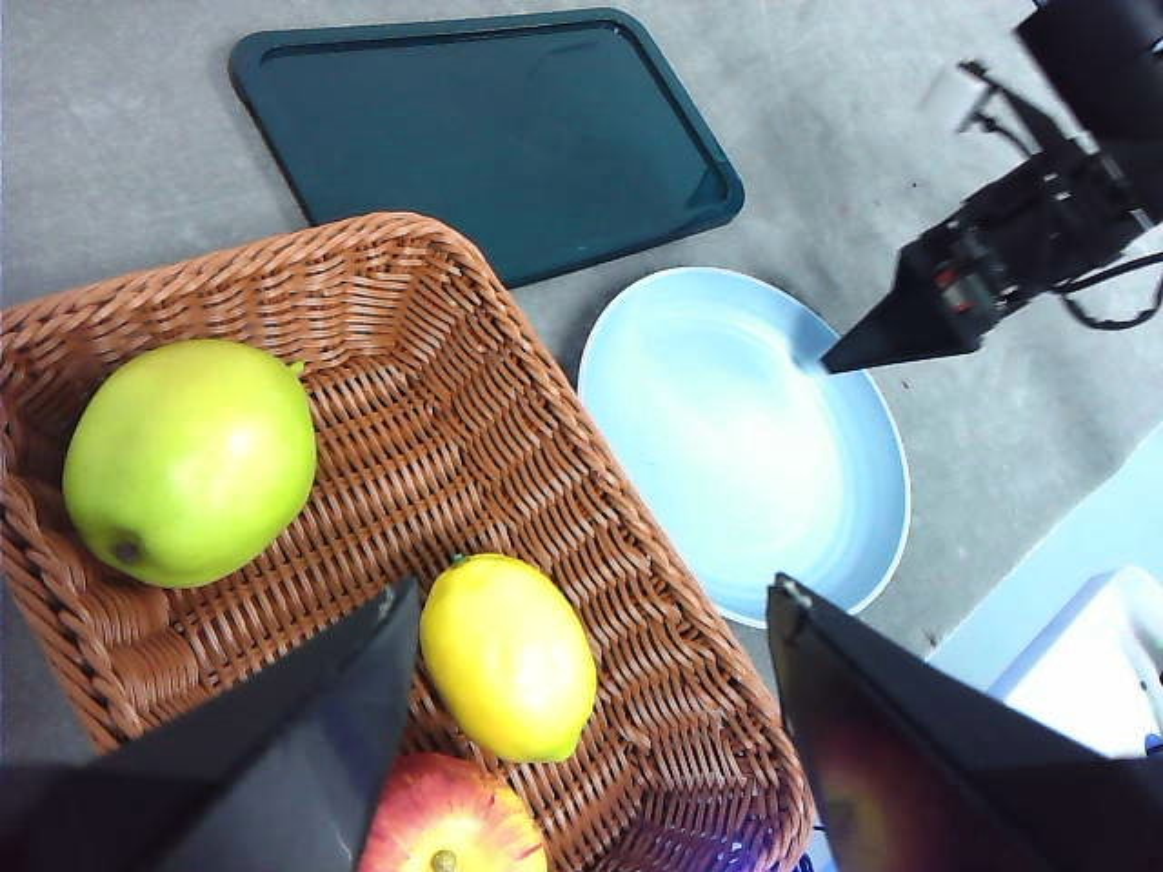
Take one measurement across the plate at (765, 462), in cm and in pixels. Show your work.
True span: about 20.4 cm
Edges: (650, 277), (866, 604)
Span in pixels = sqrt((866 - 650)^2 + (604 - 277)^2) = 392 px
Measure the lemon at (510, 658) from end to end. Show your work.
True span: about 7.8 cm
Edges: (461, 560), (560, 759)
Span in pixels = sqrt((560 - 461)^2 + (759 - 560)^2) = 222 px
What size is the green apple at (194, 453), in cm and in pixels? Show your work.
True span: about 8.0 cm
Edges: (147, 580), (236, 344)
Span in pixels = sqrt((236 - 147)^2 + (580 - 344)^2) = 252 px
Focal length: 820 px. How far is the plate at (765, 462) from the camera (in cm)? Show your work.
Distance from the camera = focal length * true span / span in pixels = 820 * 20.4 / 392 = 42.7 cm
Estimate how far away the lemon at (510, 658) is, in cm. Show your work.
Distance from the camera = focal length * true span / span in pixels = 820 * 7.8 / 222 = 28.8 cm
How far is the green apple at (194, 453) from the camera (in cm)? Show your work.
Distance from the camera = focal length * true span / span in pixels = 820 * 8.0 / 252 = 26.0 cm
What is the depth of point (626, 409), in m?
0.427
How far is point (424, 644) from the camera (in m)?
0.294
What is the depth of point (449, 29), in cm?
47.6
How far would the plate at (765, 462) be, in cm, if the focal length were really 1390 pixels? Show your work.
Distance from the camera = focal length * true span / span in pixels = 1390 * 20.4 / 392 = 72.3 cm
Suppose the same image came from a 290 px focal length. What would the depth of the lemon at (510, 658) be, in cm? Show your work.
Distance from the camera = focal length * true span / span in pixels = 290 * 7.8 / 222 = 10.2 cm
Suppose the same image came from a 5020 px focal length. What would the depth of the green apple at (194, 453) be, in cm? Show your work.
Distance from the camera = focal length * true span / span in pixels = 5020 * 8.0 / 252 = 159.4 cm
